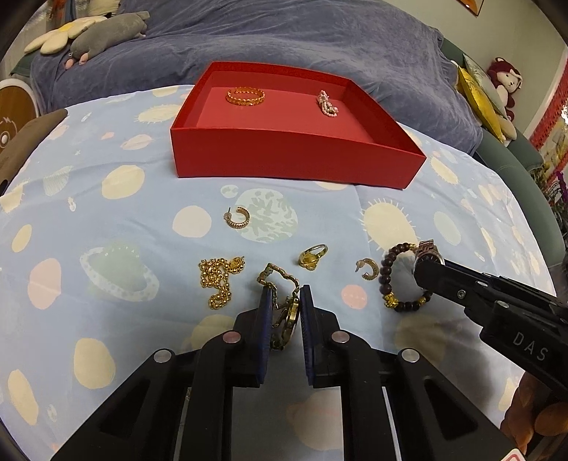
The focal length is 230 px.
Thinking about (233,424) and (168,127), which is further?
(168,127)

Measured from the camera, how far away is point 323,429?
3.63 inches

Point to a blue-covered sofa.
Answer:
(287, 35)

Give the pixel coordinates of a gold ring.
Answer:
[311,255]

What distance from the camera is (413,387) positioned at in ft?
0.155

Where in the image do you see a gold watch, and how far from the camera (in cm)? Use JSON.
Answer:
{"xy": [287, 314], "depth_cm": 12.2}

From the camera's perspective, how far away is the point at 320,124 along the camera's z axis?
0.942 ft

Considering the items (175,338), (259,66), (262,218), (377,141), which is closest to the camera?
(175,338)

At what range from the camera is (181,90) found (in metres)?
0.295

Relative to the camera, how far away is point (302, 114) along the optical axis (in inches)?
11.56

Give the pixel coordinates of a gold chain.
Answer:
(217, 280)

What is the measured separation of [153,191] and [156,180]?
1.3 cm

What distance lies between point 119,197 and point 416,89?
1.091 meters

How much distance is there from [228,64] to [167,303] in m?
0.350

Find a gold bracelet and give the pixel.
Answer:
(245, 95)

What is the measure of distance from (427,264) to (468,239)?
174mm

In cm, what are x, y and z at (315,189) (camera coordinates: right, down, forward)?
(2.9, -3.8, 20.4)

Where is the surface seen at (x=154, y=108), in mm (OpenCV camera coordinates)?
(-183, -174, 250)

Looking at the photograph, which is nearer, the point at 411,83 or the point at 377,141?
the point at 377,141

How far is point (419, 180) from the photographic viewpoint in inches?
10.18

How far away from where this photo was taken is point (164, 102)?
0.263 meters

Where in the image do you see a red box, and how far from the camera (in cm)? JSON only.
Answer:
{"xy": [287, 156], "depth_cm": 18.0}

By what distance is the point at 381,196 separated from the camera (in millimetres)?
219
